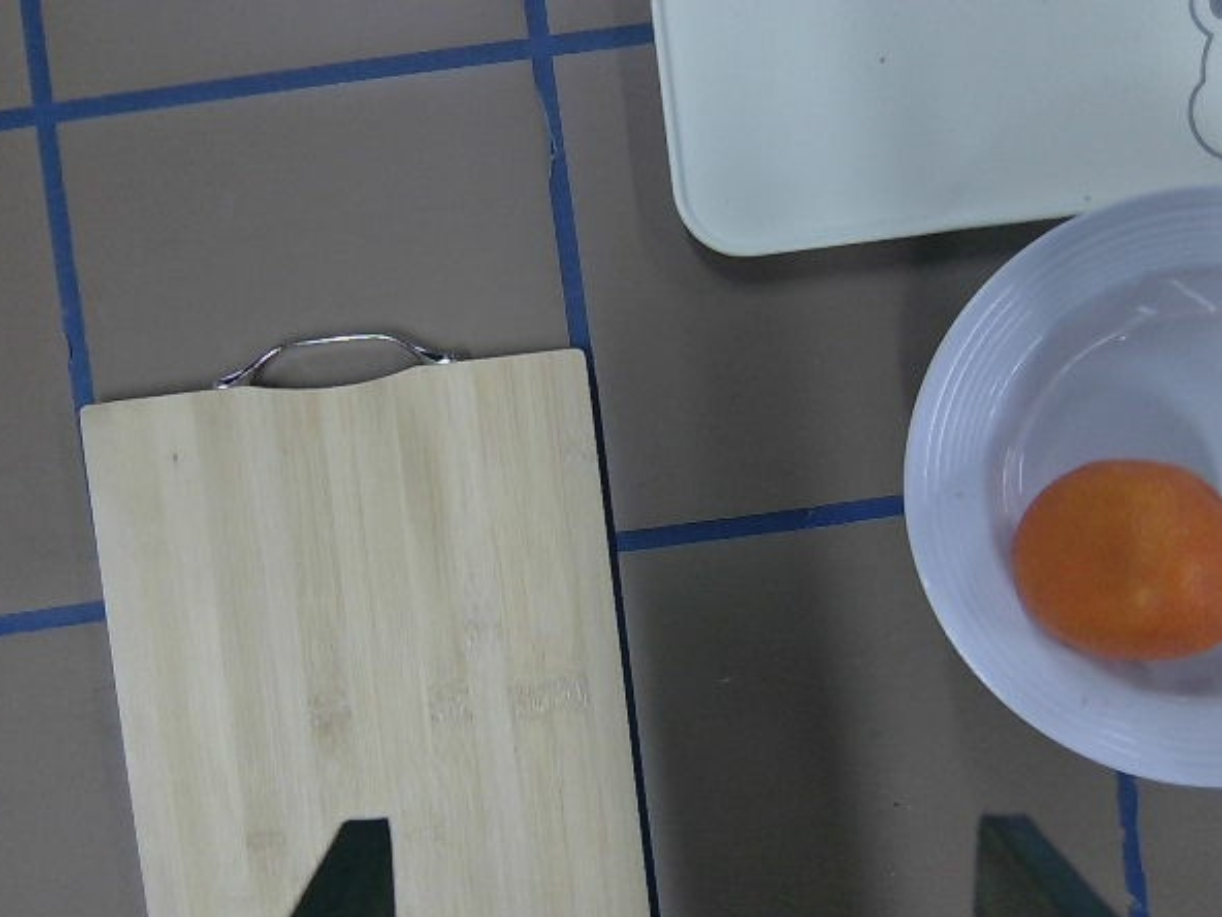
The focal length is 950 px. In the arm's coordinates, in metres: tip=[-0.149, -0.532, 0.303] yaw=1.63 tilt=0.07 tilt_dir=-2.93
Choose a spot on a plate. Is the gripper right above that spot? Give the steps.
Plate: at (1107, 345)
Going straight down, the gripper lands at: (635, 590)
Gap right in the image ≈ 0.218 m
Gap up in the image ≈ 0.113 m
Image right, in the arm's axes = (cos(yaw), sin(yaw)) = (cos(1.63), sin(1.63)) = (-0.059, 0.998)
Image up, in the arm's axes = (-sin(yaw), cos(yaw)) = (-0.998, -0.059)
Move = gap right × image right + gap up × image up = 0.218 × (-0.059, 0.998) + 0.113 × (-0.998, -0.059) = (-0.126, 0.211) m
New position = tip + move = (-0.149, -0.532) + (-0.126, 0.211) = (-0.275, -0.321) m
Length of the move = √((-0.126)² + 0.211²) = 0.246 m
Lined up (within 0.02 m)? 0.246 ≥ 0.02, so no
